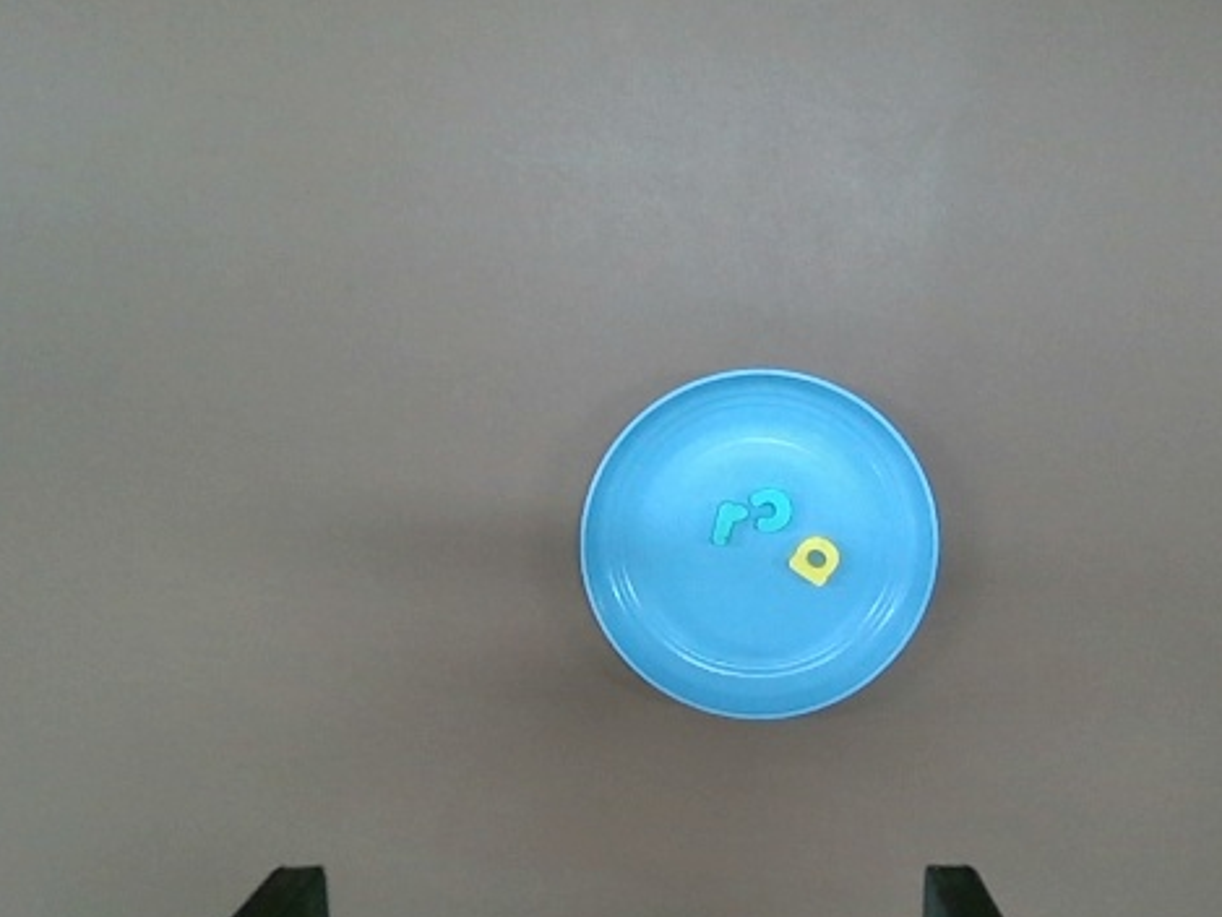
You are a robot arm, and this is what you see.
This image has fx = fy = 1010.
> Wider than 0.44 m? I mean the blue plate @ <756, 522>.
No.
